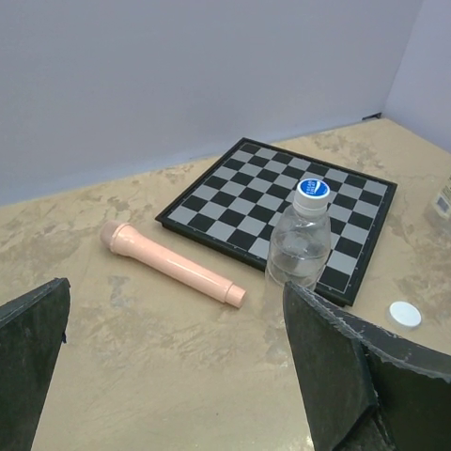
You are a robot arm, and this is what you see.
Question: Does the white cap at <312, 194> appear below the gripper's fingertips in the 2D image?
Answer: No.

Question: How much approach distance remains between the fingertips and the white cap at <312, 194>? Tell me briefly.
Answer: That'd be 0.161 meters.

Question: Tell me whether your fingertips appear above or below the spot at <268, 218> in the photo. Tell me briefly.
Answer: In the photo, the fingertips are below the spot at <268, 218>.

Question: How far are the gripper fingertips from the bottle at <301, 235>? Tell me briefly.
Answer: That's about 0.235 meters.

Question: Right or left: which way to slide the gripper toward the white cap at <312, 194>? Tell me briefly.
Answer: Right, I think.

